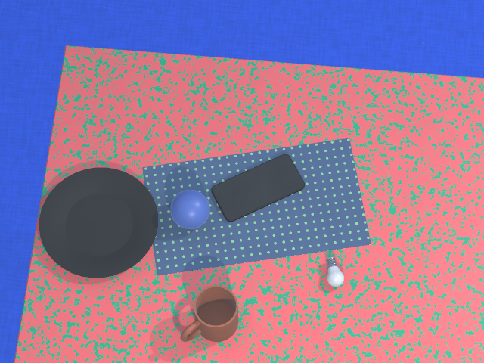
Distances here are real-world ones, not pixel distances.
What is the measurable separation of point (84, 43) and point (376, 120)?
1100 millimetres

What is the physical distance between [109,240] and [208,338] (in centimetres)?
24.4

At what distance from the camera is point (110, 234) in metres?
2.373

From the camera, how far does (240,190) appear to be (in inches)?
94.47

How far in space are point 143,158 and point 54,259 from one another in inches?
9.46

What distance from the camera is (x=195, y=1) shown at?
339.2cm

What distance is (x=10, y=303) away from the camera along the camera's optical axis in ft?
10.120

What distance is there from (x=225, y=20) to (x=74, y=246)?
3.761 ft

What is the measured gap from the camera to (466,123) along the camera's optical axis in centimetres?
245.8

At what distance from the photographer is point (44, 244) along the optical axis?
2354 mm

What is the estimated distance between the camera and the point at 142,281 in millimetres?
2344

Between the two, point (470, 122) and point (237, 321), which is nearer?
point (237, 321)

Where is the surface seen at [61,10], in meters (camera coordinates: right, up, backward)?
(-0.437, 0.413, -3.383)

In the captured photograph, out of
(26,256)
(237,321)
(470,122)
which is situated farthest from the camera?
(26,256)

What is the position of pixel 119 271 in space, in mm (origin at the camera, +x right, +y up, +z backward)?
(-204, -151, -2334)

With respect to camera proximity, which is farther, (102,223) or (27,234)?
(27,234)

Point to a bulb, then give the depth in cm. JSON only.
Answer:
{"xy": [334, 273], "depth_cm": 231.8}

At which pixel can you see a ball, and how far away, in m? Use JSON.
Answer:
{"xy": [190, 209], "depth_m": 2.326}

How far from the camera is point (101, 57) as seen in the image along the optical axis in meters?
2.516
